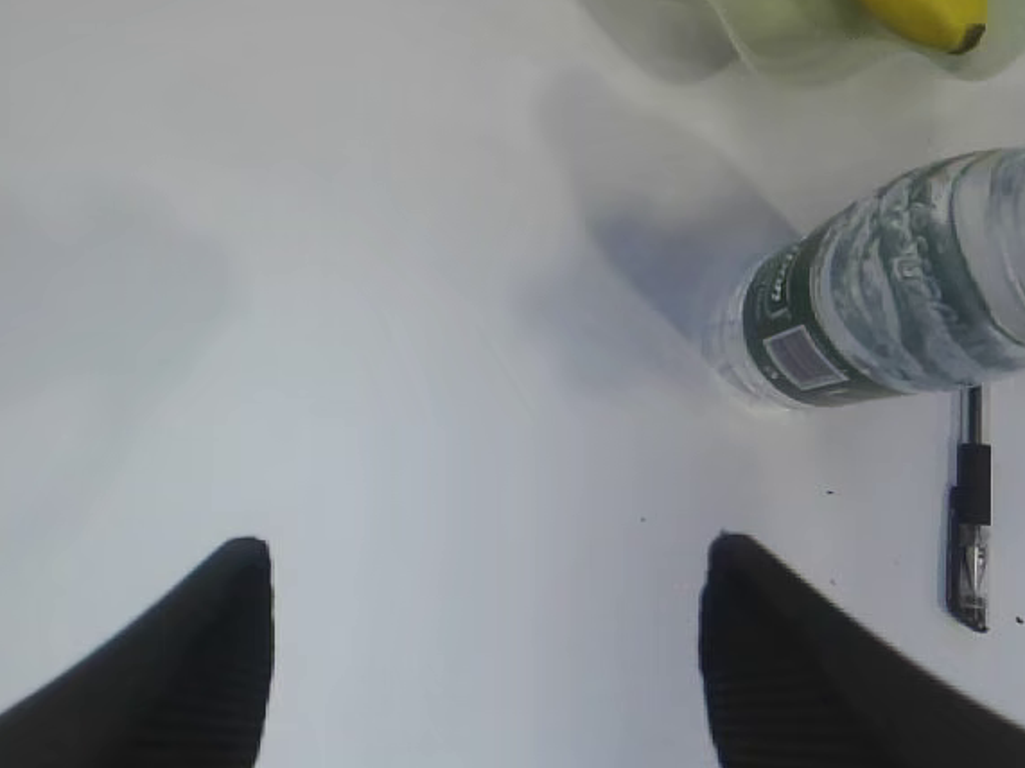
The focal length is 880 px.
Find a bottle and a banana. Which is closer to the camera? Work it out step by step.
Bottle: at (914, 293), depth ~ 21.9 cm
Banana: at (934, 6), depth ~ 31.1 cm
Comparison: 21.9 < 31.1
Closer to the camera: bottle
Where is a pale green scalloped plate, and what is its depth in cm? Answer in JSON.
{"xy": [796, 24], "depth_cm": 35.5}
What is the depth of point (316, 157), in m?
0.330
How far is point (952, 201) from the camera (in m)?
0.212
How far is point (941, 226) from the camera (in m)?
0.212
